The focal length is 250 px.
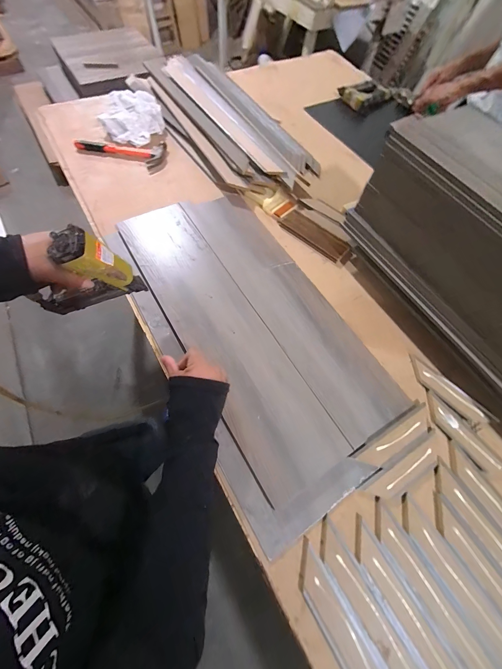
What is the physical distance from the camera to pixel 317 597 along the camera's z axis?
0.360 m

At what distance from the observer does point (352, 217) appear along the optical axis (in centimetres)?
56.8

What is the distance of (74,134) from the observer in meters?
0.749

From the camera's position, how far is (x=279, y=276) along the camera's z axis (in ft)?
1.980

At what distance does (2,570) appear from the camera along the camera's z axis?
0.182 metres

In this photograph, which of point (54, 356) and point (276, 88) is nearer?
point (276, 88)

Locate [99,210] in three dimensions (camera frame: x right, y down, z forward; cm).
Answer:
(-38.9, -31.8, 65.6)

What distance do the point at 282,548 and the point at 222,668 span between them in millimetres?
1309

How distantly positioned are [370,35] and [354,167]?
188.9cm

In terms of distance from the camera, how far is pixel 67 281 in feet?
1.128

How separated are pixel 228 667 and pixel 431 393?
1.498 meters

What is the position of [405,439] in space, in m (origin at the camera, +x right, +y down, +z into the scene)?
(0.276, 0.187, 0.455)

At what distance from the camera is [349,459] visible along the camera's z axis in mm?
435

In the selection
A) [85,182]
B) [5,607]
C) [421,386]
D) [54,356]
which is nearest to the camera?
[5,607]

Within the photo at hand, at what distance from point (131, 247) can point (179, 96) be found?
0.607 meters

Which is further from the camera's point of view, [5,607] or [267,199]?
[267,199]

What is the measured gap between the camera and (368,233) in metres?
0.566

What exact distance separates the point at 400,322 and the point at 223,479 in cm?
49.1

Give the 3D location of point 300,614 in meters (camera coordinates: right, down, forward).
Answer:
(0.070, 0.394, 0.359)

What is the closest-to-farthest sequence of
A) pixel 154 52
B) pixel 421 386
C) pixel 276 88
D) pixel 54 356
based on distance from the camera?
1. pixel 421 386
2. pixel 276 88
3. pixel 54 356
4. pixel 154 52

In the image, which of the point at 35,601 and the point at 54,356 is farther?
the point at 54,356

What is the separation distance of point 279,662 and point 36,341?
1.840m

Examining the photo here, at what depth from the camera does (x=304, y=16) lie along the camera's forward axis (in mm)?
1527
